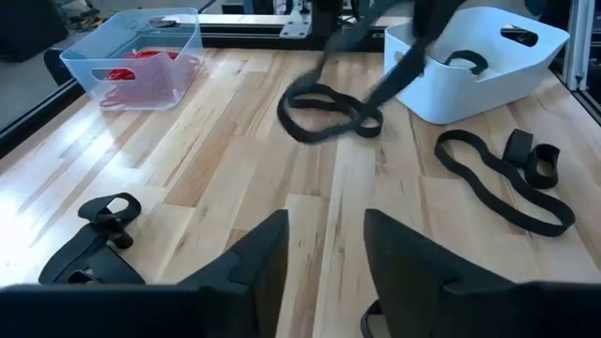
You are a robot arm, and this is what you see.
The TCP must translate sideways to align with the white basket near [449, 94], by 0.16 metres to the right.
The TCP, moving up or down in the tool frame to center on the white basket near [449, 94], needs to go 0.02 metres up.
Counting only the direction the gripper points, the white basket near [449, 94] is ahead of the jaw tips by 0.26 metres.
